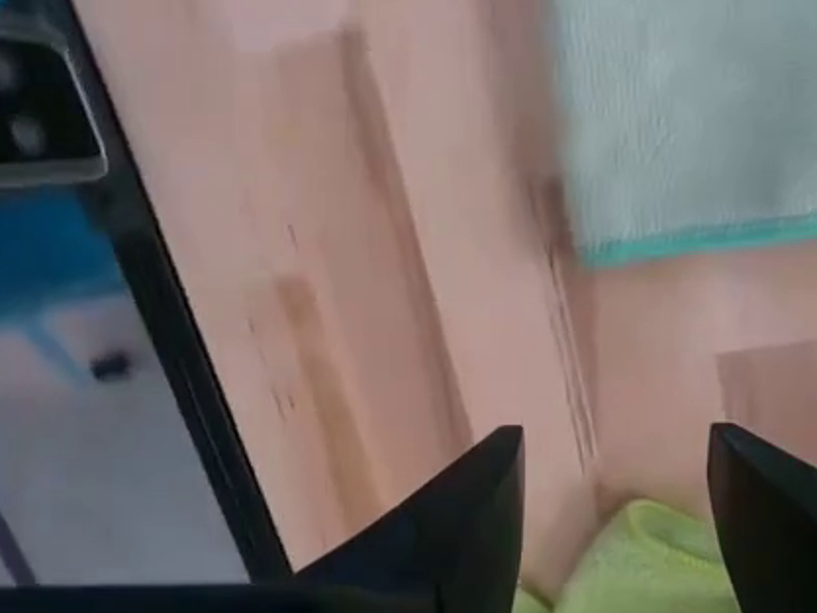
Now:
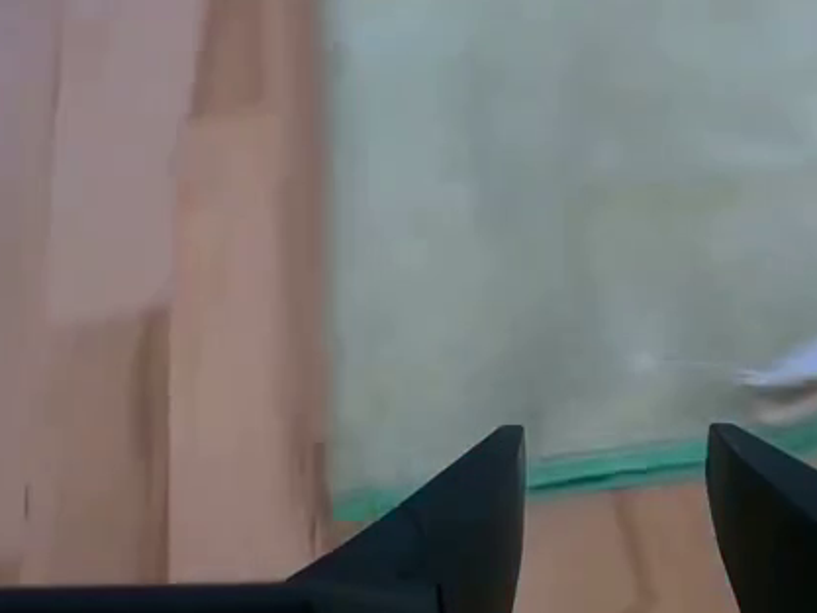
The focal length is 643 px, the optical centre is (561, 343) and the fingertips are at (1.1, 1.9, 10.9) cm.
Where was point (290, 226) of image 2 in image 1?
out of view
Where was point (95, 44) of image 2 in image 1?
out of view
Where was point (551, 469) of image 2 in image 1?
[781, 228]
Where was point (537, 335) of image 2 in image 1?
[783, 77]
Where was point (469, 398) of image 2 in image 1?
[706, 146]
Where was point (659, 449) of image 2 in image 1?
out of view
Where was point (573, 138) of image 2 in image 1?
out of view
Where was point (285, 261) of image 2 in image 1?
out of view
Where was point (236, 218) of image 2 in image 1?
out of view
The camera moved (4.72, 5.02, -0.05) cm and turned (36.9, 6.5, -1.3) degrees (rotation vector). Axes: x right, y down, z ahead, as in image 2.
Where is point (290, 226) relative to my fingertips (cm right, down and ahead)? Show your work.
In image 1: out of view, so can't triangulate
Depth: about 20.9 cm
Right of the camera = (x - centre x) * depth / focal length = (290 - 561) * 20.9 / 643 = -8.8 cm
Down from the camera = (y - centre y) * depth / focal length = (226 - 343) * 20.9 / 643 = -3.8 cm
From the fingertips = (right, down, depth) - fingertips = (-8.8, -3.8, 20.9) - (1.1, 1.9, 10.9) = (-9.9, -5.7, 10.0) cm
Between the fingers? no
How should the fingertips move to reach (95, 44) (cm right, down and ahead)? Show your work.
In image 1: out of view, so can't triangulate
Depth: about 24.4 cm
Right of the camera: about -18.0 cm
Down from the camera: about -11.5 cm
From the fingertips = (right, down, depth) - fingertips = (-18.0, -11.5, 24.4) - (1.1, 1.9, 10.9) = (-19.1, -13.4, 13.5) cm
Between the fingers? no
